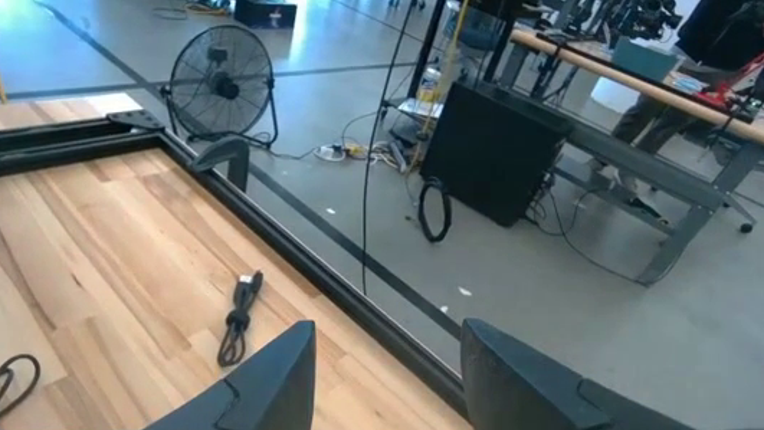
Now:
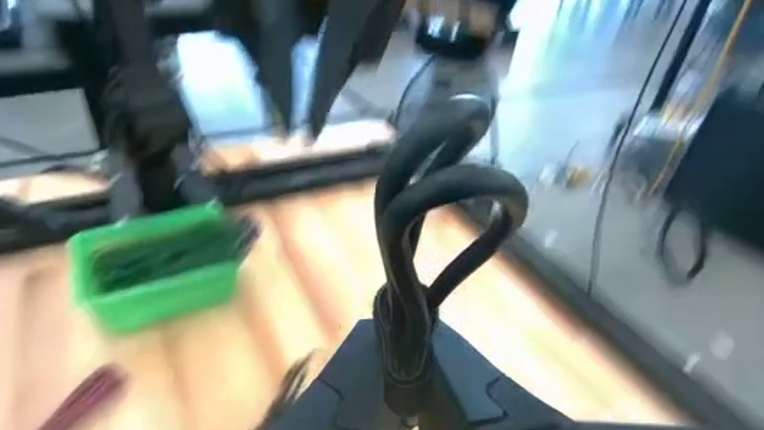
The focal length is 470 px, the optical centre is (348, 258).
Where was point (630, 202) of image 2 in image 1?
[397, 173]
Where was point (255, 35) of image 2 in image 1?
moved
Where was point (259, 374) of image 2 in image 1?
out of view
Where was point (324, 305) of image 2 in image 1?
[43, 304]
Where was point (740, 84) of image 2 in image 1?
[468, 72]
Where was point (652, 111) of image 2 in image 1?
[410, 90]
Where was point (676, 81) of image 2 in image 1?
[427, 65]
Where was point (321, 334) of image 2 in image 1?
[38, 334]
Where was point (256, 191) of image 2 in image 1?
out of view
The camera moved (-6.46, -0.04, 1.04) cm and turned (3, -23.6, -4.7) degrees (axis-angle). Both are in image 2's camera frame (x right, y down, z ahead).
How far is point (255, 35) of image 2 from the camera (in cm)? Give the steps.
Same point in image 1: it moved, so can't triangulate
Depth ≈ 18.9 cm
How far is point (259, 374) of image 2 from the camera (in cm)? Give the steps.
Same point in image 1: out of view, so can't triangulate
Depth ≈ 42.4 cm
